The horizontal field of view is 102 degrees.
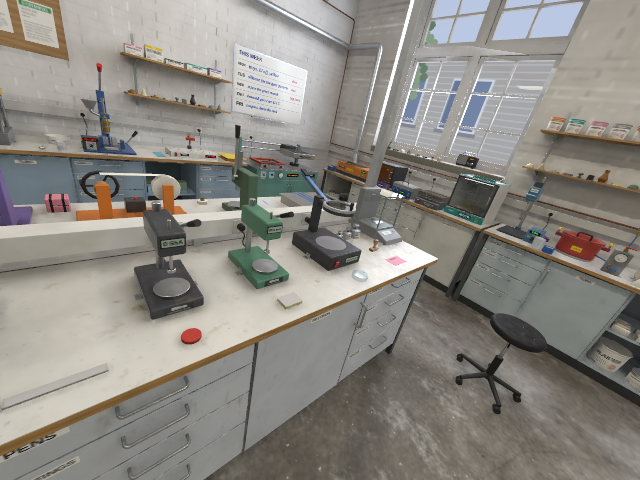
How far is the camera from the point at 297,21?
11.518ft

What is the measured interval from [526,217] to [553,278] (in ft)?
2.90

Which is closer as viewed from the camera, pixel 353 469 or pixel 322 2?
pixel 353 469

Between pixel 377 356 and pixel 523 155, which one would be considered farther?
pixel 523 155

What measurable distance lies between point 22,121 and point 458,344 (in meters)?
4.56

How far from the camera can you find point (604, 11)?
2.31 metres

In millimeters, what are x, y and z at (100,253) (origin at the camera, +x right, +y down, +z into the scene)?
(-897, 55, 1054)

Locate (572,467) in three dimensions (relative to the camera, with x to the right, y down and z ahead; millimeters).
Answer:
(1510, 1361, 1542)

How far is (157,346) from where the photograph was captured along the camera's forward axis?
0.72 metres

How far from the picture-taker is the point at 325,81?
4339mm

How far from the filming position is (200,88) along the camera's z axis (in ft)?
10.62

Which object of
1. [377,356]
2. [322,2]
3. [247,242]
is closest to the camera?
[247,242]

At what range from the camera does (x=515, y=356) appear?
2339 millimetres

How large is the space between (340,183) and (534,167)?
104.45 inches

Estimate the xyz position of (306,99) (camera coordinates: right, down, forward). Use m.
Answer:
(-0.223, -2.318, 4.254)

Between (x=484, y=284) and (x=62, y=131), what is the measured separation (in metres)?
4.65

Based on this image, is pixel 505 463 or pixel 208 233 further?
pixel 505 463

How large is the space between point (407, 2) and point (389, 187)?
2577mm

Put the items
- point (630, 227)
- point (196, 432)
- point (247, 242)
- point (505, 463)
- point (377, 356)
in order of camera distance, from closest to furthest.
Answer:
point (196, 432)
point (247, 242)
point (505, 463)
point (377, 356)
point (630, 227)

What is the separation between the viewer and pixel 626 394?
2.12 meters

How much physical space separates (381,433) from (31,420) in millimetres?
1562

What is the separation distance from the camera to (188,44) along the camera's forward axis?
2.98 m

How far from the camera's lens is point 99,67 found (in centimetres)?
223.4
